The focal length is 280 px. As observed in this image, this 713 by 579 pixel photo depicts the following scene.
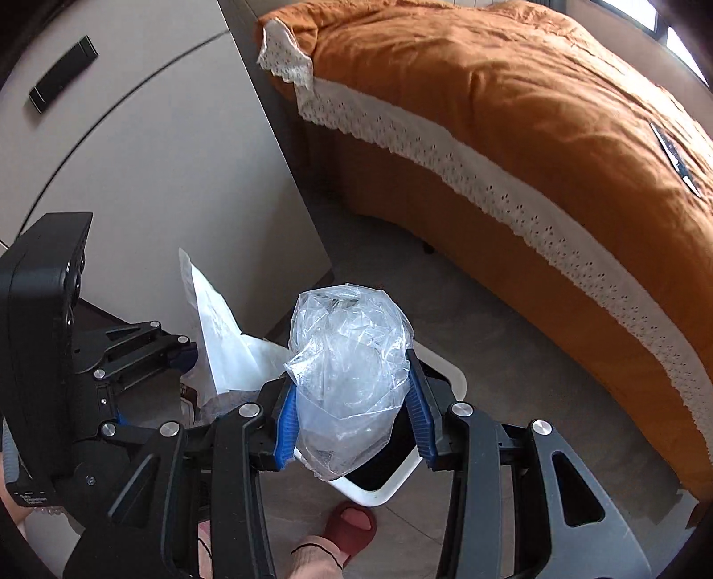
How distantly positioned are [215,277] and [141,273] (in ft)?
0.408

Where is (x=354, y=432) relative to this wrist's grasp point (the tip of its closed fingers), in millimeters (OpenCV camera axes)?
(-2, 15, -38)

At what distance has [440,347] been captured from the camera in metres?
0.598

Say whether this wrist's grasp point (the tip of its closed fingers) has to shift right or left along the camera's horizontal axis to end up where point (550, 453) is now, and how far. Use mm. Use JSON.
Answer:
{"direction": "right", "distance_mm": 52}

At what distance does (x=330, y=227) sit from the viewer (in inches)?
30.88

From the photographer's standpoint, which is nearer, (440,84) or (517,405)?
(440,84)

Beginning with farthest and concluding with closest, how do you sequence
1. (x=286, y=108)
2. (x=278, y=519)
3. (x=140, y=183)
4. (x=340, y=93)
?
(x=278, y=519) → (x=286, y=108) → (x=340, y=93) → (x=140, y=183)

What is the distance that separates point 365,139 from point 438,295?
0.409 meters

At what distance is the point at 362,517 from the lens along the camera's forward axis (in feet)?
1.453

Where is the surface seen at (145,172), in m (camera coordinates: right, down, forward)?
(-0.219, -0.126, 0.201)

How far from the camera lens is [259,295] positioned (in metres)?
0.484

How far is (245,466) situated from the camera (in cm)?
5.2

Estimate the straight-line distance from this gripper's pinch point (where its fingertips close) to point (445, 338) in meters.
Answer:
0.523

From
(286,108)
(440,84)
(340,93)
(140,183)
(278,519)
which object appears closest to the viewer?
(140,183)

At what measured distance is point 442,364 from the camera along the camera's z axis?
309mm

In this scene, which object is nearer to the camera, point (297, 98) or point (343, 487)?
point (343, 487)

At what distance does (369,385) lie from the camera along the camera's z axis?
94 millimetres

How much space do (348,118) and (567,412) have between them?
2.533ft

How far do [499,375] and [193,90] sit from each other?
73.1cm

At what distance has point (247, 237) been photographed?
0.380m

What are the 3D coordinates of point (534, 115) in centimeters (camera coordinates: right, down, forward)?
(19.9, -19.8, 20.6)

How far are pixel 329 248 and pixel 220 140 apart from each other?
0.511m

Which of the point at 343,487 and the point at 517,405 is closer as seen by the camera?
the point at 343,487

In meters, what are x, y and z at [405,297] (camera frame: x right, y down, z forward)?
(0.120, 0.011, 0.661)

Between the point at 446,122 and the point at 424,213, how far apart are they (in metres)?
0.205

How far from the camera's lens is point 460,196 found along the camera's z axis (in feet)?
1.175

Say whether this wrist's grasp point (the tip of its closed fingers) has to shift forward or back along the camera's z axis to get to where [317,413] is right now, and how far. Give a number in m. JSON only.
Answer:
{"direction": "back", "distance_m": 0.036}
